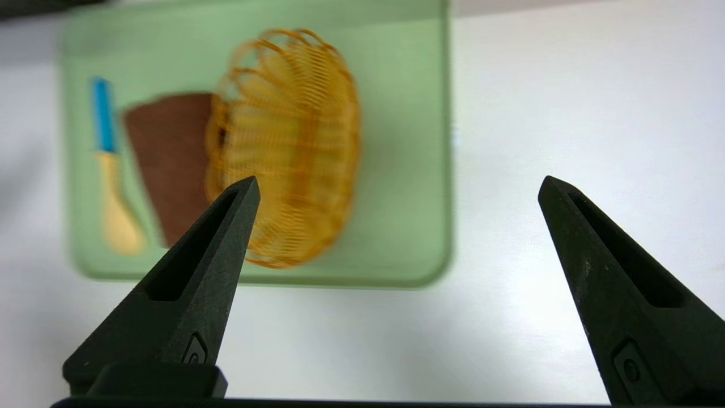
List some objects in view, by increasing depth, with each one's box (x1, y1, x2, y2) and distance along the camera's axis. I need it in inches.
- brown cloth: [124, 93, 211, 247]; 11.6 in
- yellow wicker basket: [206, 29, 360, 268]; 12.1 in
- green tray: [62, 0, 452, 287]; 12.5 in

